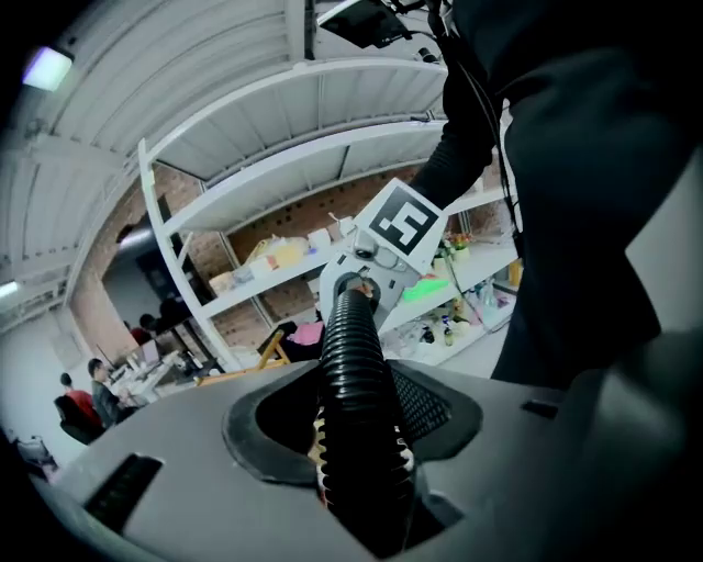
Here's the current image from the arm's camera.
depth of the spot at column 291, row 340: 87 centimetres
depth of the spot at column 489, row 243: 117 centimetres
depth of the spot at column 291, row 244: 69 centimetres
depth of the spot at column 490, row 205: 144 centimetres
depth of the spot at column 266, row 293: 131 centimetres
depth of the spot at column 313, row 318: 123 centimetres
